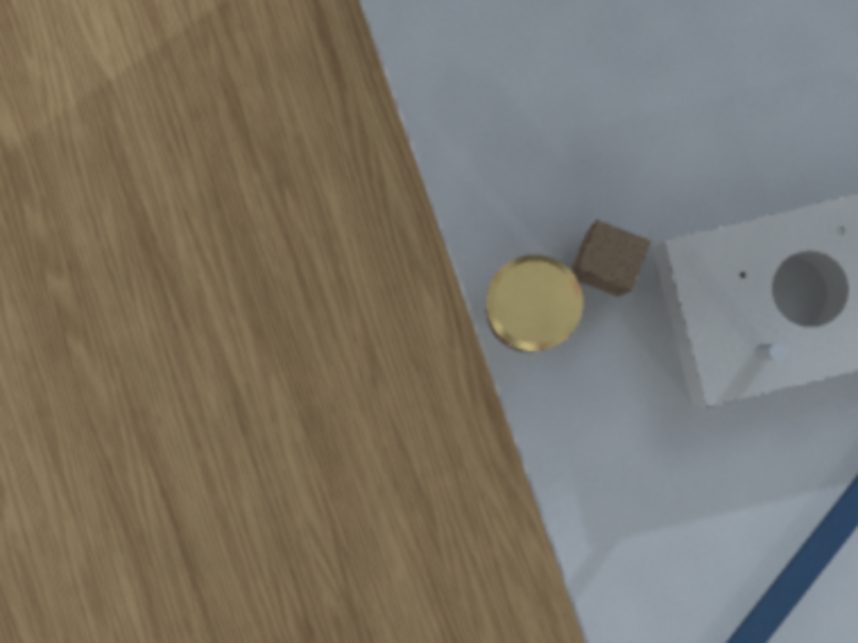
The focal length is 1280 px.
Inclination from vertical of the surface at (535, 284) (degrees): 90
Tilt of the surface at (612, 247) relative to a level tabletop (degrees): 0
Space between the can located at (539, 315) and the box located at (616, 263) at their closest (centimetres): 0.8
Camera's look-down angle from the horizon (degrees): 87
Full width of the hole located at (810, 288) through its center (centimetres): 4.7
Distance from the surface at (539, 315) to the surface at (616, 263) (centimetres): 7.9
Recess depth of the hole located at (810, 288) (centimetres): 5.0
